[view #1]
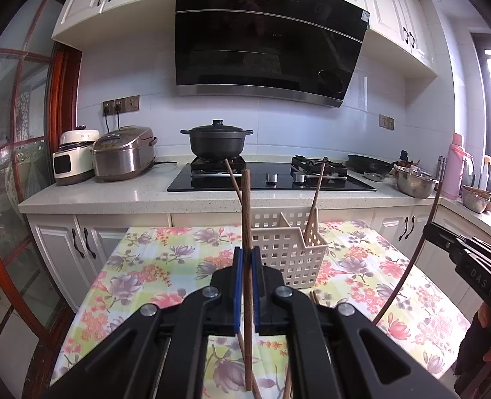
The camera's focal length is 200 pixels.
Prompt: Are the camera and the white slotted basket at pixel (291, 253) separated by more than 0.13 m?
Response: Yep

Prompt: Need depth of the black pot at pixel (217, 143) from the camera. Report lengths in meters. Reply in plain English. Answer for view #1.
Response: The range from the camera to the black pot at pixel (217, 143) is 0.717 m.

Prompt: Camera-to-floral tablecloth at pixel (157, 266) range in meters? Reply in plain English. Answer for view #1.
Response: The distance from the camera to the floral tablecloth at pixel (157, 266) is 0.406 m.

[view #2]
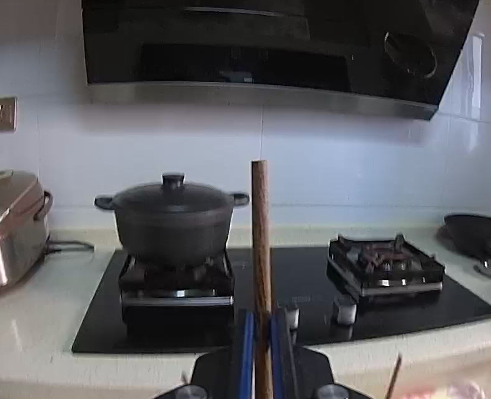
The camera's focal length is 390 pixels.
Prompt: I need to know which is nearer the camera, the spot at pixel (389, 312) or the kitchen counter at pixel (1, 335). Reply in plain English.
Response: Of the spot at pixel (389, 312) and the kitchen counter at pixel (1, 335), the shallower in depth is the kitchen counter at pixel (1, 335).

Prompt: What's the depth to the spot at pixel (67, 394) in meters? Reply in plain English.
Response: The spot at pixel (67, 394) has a depth from the camera of 0.442 m.

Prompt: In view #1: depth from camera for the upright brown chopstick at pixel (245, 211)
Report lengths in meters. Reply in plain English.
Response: The z-distance from the camera to the upright brown chopstick at pixel (245, 211) is 0.148 m.

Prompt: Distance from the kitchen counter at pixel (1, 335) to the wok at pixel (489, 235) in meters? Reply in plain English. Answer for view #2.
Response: The Euclidean distance from the wok at pixel (489, 235) to the kitchen counter at pixel (1, 335) measures 1.208 m.

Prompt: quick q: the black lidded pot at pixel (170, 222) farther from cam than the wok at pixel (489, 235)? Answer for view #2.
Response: Nope

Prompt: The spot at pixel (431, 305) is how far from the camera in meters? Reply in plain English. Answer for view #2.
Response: The spot at pixel (431, 305) has a depth from the camera of 0.692 m.

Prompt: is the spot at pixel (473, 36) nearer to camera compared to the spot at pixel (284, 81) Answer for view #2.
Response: Nope

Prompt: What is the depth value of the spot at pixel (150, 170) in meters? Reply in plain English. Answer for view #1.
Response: The camera sees the spot at pixel (150, 170) at a depth of 0.868 m.

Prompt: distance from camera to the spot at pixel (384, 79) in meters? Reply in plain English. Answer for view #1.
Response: The spot at pixel (384, 79) is at a depth of 1.019 m.

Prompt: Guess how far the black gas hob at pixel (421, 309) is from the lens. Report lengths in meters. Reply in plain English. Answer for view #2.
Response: The z-distance from the camera to the black gas hob at pixel (421, 309) is 0.673 m.

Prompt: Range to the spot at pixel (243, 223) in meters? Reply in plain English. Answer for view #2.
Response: Along the camera's viewing axis, the spot at pixel (243, 223) is 1.065 m out.

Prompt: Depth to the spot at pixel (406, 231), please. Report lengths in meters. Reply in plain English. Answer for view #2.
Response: The spot at pixel (406, 231) appears at a camera distance of 1.130 m.

